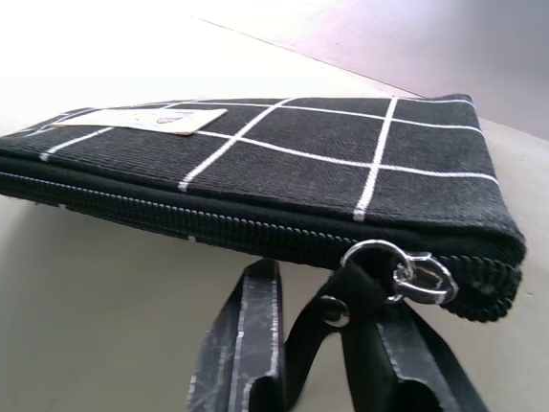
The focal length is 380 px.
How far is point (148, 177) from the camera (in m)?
0.103
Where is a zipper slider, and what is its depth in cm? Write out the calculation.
Pixel: (421, 280)
Edges: (391, 303), (405, 252)
Apparent size = sqrt((405 - 391)**2 + (303 - 252)**2) = 53 px
Physical size ~ 1.1 cm
Distance from the camera = focal length * physical size / apparent size = 380 * 1.1 / 53 = 7.9 cm
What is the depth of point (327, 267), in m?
0.087
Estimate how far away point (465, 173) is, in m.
0.102
